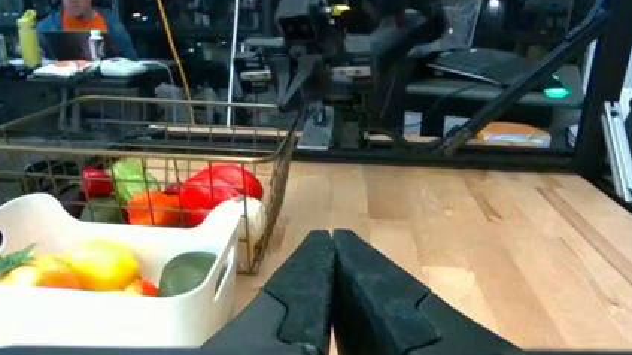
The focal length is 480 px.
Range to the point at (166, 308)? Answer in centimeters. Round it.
27
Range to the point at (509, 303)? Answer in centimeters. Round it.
42
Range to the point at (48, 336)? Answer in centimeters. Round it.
28
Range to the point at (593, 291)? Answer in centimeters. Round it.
45
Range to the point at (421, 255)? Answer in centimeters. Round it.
50
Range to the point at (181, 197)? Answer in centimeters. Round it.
48
